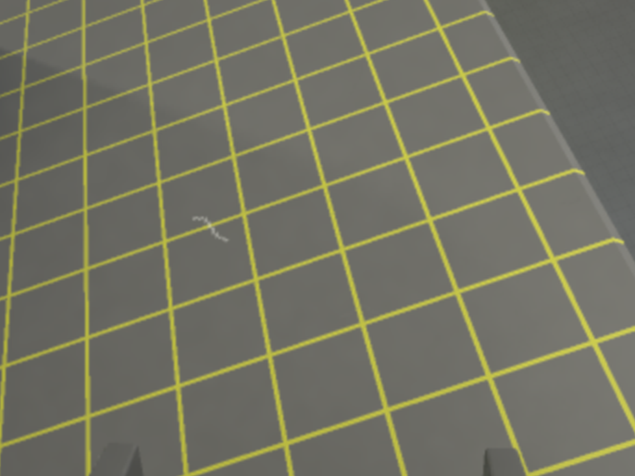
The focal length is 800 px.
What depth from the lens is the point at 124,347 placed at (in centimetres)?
16.7

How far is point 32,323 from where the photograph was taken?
17.9 centimetres

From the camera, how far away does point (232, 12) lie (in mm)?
229

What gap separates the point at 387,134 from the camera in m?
0.183

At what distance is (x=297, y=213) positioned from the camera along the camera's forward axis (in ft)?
0.577

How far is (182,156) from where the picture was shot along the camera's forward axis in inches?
7.80

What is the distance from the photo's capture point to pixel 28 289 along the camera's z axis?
186 millimetres

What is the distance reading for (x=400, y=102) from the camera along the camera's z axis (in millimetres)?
188

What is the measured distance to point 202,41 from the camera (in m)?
0.225
